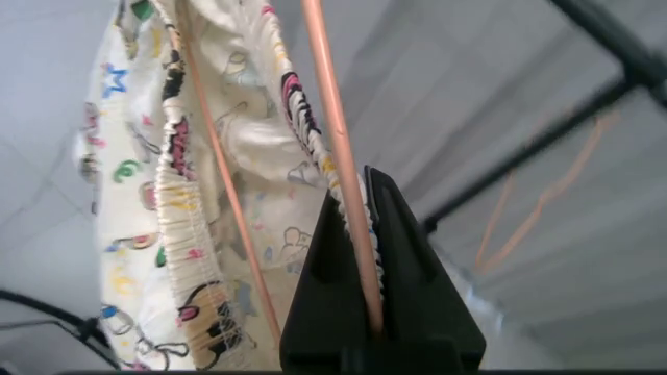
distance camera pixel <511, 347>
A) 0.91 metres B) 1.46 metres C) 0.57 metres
B
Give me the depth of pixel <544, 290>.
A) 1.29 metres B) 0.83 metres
A
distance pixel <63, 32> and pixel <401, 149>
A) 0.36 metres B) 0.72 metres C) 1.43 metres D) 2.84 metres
C
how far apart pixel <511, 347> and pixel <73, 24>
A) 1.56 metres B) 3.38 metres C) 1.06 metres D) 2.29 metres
D
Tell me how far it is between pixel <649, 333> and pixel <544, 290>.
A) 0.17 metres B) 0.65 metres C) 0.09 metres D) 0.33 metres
D
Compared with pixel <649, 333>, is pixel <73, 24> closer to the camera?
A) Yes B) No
B
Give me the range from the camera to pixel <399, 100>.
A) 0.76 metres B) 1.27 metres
B
